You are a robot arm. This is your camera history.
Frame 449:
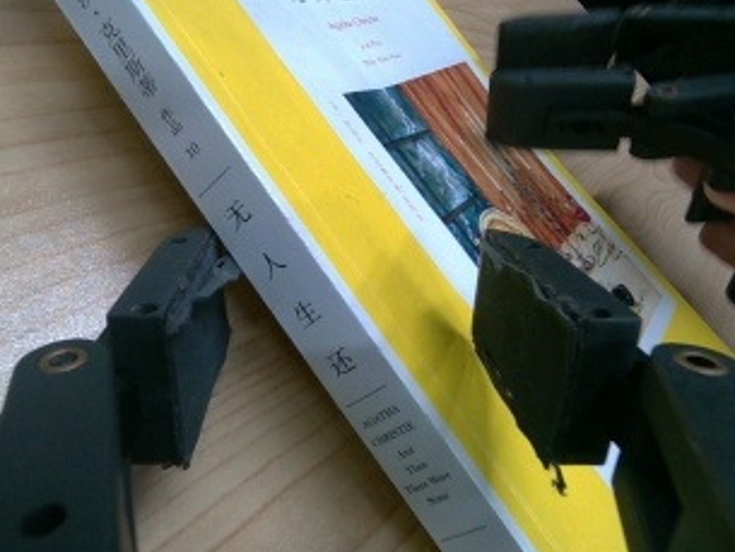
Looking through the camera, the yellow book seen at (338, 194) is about 10.3 centimetres away.
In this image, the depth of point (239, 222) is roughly 9.1 centimetres.
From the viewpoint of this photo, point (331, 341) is 9.1 centimetres away.
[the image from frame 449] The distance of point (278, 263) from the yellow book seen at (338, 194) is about 2.1 centimetres.
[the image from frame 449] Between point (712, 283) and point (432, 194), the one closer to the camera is point (432, 194).
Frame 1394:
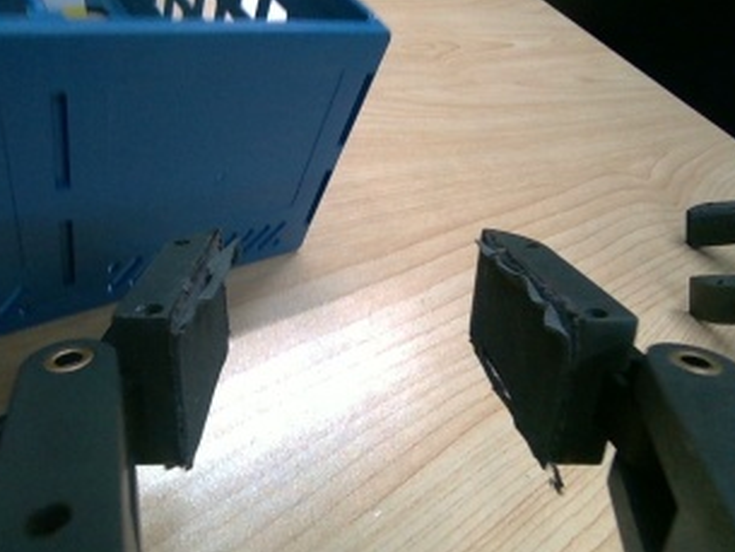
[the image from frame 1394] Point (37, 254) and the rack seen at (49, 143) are 3.5 centimetres apart.
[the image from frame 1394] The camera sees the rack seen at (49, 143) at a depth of 10.2 centimetres.
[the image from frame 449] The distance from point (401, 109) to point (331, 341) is 8.4 centimetres.
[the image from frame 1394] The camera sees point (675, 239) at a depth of 32.3 centimetres.
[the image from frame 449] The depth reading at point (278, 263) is 9.0 centimetres.
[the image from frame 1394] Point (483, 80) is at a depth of 37.2 centimetres.
